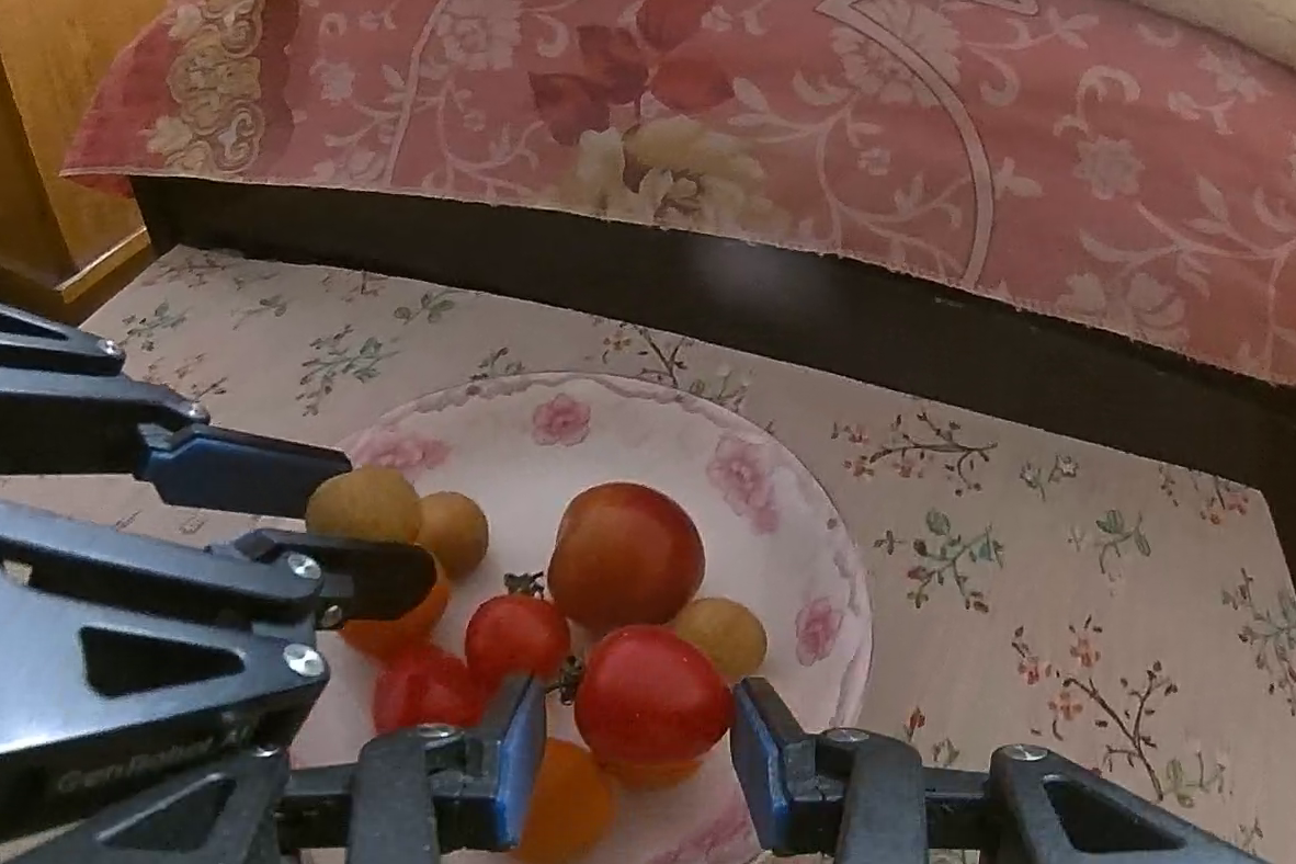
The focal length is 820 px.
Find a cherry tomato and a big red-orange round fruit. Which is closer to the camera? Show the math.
Cherry tomato: at (648, 692), depth: about 13.7 cm
Big red-orange round fruit: at (622, 553), depth: about 21.3 cm
Comparison: 13.7 < 21.3
Answer: cherry tomato
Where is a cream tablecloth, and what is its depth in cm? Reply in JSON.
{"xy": [1064, 576], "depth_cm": 24.2}
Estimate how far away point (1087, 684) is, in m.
0.22
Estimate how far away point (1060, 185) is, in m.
0.23
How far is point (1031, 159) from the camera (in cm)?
22.8
